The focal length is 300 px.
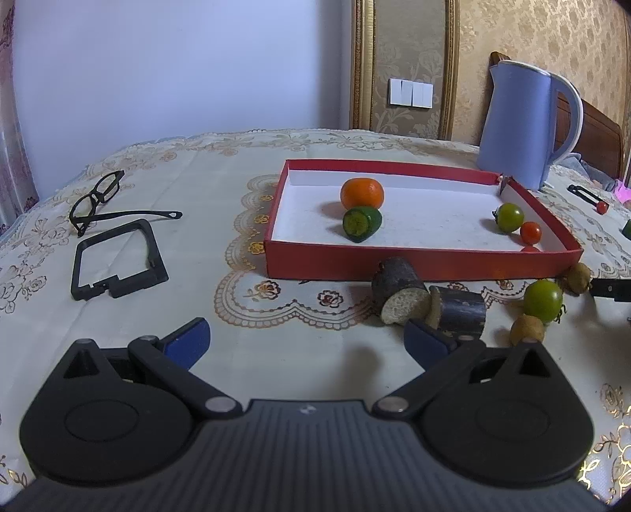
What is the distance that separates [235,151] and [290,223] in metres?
0.283

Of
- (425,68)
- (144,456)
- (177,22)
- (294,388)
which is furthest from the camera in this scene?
(425,68)

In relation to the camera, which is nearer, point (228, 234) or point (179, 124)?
point (228, 234)

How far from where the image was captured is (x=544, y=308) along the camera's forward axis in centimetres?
16.1

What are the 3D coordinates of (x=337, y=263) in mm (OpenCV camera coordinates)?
(21, 10, 205)

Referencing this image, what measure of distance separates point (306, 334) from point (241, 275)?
7.5 cm

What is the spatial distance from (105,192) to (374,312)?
35.5cm

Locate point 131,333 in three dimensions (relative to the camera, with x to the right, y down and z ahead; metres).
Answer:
(-0.119, 0.057, 0.167)

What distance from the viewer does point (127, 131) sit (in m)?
0.777

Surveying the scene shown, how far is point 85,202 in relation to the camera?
0.336 meters

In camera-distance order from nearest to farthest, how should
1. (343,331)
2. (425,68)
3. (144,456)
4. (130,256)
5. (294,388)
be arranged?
(144,456) < (294,388) < (343,331) < (130,256) < (425,68)

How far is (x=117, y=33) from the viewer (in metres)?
0.588

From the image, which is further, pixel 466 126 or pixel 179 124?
pixel 466 126

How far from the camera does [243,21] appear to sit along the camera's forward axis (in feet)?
2.252

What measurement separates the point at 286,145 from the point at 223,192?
21.6 centimetres

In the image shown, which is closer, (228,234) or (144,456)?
(144,456)

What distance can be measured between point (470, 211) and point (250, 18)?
844mm

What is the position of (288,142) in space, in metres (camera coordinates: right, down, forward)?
(-0.037, -0.203, 0.537)

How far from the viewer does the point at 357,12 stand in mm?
651

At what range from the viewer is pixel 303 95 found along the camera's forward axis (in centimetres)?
86.0

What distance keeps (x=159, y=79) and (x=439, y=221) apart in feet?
2.928

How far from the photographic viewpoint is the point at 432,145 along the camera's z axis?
0.584 meters

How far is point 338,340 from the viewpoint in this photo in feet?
0.566
